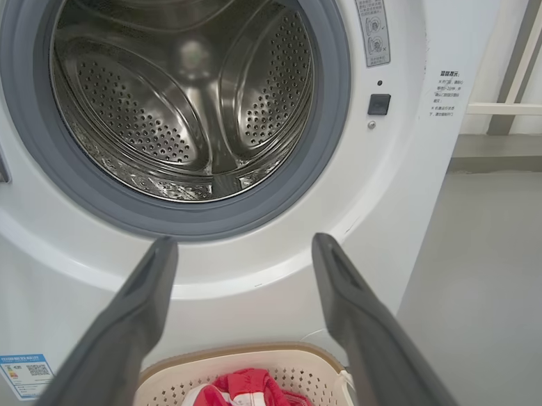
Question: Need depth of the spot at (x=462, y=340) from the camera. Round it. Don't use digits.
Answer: Twenty-six inches.

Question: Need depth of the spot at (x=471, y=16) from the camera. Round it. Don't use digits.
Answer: Twelve inches.

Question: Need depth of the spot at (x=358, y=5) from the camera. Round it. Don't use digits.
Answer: Twelve inches.

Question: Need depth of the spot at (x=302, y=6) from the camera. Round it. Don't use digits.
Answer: Eleven inches.

